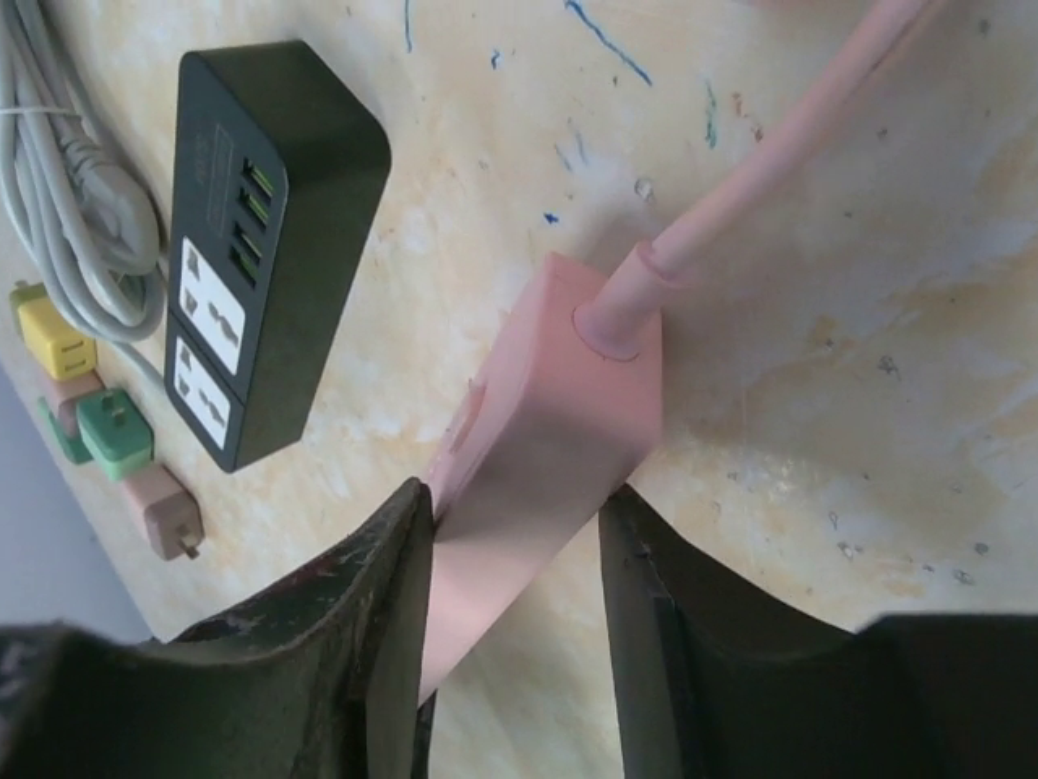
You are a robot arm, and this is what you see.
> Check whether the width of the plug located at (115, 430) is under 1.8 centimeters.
Nope.
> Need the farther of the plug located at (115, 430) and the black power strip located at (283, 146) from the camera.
That's the plug.
